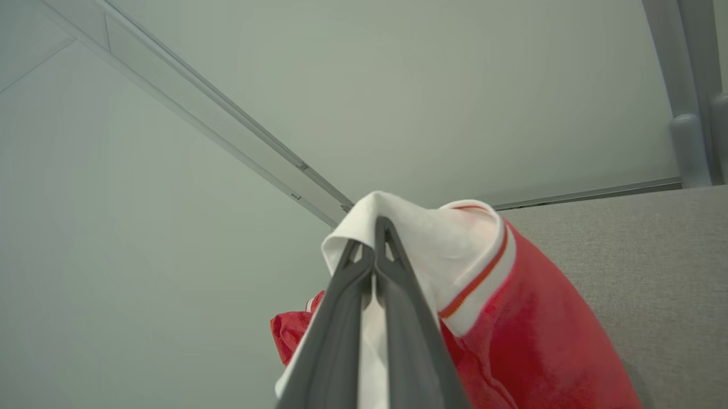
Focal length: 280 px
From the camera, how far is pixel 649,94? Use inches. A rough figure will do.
16 in

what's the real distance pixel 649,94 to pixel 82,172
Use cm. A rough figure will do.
114 cm

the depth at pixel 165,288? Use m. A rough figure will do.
0.74 m

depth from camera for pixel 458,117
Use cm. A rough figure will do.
58 cm

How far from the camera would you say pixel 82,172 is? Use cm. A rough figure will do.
66 cm

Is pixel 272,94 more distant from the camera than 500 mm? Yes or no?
yes

